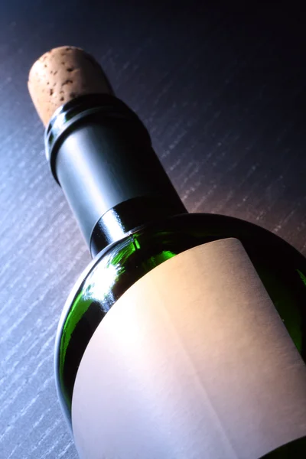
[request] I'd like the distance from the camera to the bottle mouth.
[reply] About 22.9 cm
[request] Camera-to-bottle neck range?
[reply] About 22.2 cm
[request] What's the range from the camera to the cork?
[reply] About 24.3 cm
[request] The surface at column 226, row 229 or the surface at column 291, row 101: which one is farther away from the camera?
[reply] The surface at column 291, row 101
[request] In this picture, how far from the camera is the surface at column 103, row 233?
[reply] About 22.6 cm
